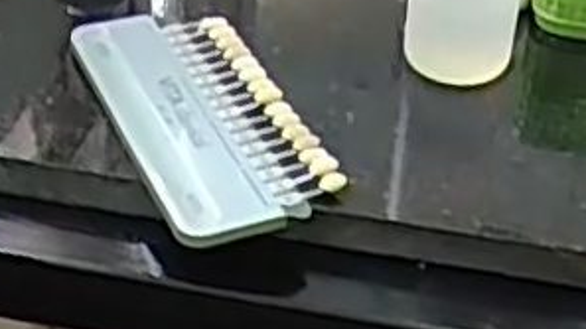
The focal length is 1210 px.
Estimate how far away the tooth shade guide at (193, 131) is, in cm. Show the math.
Edges: (141, 15), (269, 233)
Real size ≈ 10.1 cm
Size in pixels = sqrt((269 - 141)^2 + (233 - 15)^2) = 253 px
Depth = focal length * real size / size in pixels = 1210 * 10.1 / 253 = 48.3 cm
